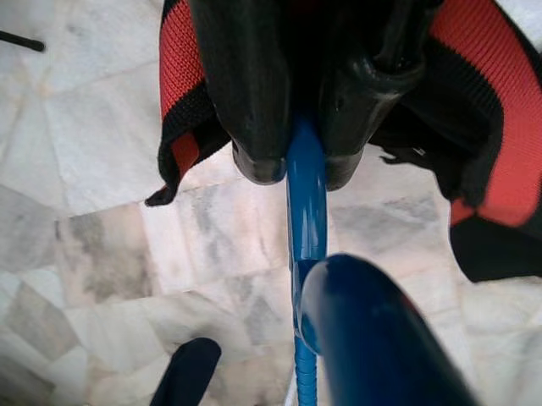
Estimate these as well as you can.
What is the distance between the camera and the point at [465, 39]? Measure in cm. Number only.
6.6

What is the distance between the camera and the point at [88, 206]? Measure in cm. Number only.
94.2

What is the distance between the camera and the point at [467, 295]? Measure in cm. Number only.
88.4

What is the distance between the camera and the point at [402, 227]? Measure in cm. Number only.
83.0

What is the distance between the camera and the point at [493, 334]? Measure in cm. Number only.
92.0

